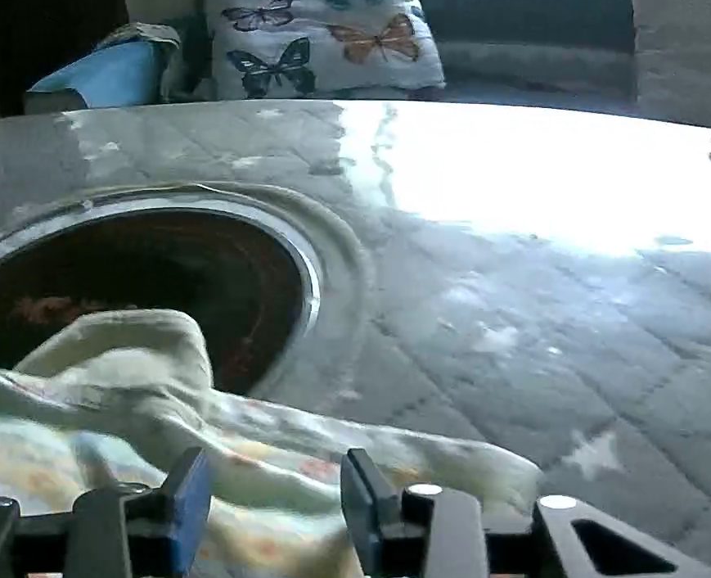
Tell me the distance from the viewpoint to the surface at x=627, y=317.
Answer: 273 mm
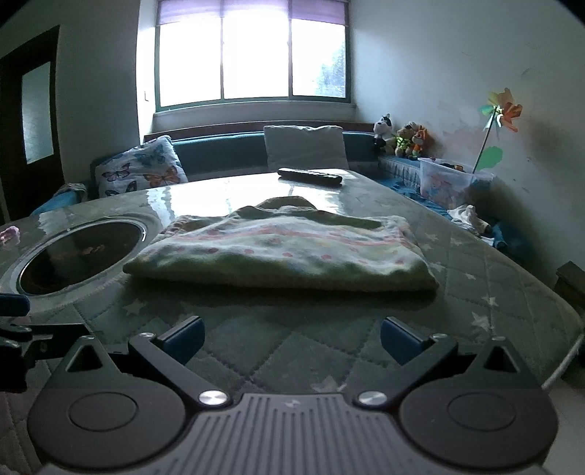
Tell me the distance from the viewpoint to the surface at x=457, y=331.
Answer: 185 mm
